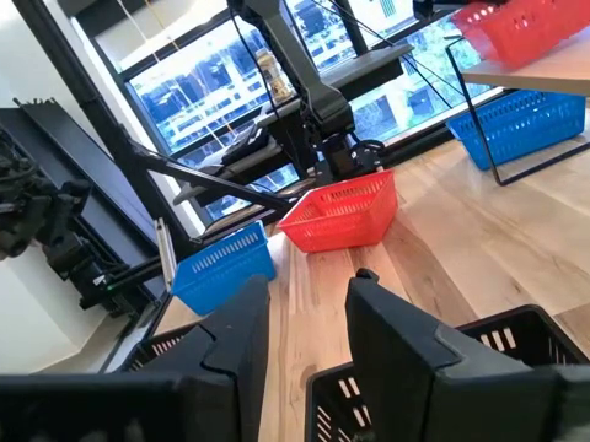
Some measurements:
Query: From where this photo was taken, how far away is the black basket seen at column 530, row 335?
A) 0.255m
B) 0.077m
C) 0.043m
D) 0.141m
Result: A
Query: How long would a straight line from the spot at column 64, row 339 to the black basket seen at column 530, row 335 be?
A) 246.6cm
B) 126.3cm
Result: A
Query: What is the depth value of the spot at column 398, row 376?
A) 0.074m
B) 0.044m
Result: A
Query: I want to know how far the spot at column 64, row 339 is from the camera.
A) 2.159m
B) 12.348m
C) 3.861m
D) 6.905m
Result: A
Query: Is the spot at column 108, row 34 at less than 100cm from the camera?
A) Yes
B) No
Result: B
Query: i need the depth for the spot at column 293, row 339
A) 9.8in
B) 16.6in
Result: B
